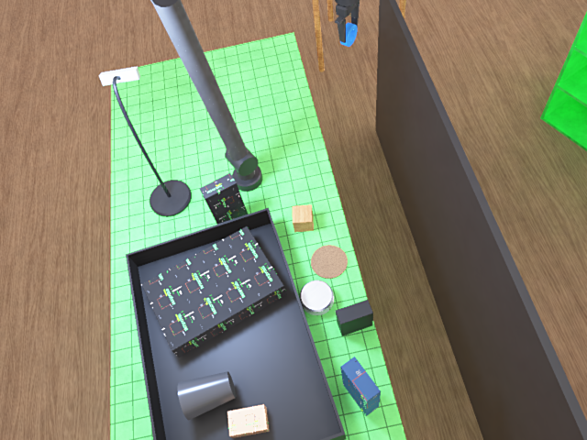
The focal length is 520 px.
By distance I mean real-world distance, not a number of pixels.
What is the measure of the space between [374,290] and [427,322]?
231mm

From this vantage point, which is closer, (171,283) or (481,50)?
(171,283)

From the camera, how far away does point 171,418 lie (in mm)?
1216

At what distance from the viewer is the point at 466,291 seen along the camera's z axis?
1535mm

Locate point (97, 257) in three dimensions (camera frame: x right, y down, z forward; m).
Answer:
(-0.846, 0.161, 2.236)

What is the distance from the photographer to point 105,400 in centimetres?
191.8

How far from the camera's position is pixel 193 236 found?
1392mm

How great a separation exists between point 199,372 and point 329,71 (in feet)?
5.985

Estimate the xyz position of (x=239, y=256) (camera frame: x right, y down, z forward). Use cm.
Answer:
(-13.9, 9.4, 134.5)

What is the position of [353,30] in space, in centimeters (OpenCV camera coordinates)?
(16.0, -50.3, 137.4)

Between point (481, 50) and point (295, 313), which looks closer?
point (295, 313)

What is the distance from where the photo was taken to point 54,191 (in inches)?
96.41

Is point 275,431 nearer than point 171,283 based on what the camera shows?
Yes

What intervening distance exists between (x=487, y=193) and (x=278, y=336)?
1289mm

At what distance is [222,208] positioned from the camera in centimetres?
137.8

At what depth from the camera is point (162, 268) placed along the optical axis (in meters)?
1.422

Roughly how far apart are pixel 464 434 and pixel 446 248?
62.9 cm

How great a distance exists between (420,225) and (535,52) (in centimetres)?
125.4

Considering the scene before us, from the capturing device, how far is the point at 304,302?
4.231 feet

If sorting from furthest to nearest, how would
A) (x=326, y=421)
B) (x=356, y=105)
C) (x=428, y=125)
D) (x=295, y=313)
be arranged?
(x=356, y=105) → (x=428, y=125) → (x=295, y=313) → (x=326, y=421)

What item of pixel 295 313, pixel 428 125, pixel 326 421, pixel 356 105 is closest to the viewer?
pixel 326 421

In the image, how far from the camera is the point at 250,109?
168.3 centimetres

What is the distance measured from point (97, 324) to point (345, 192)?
3.804 ft
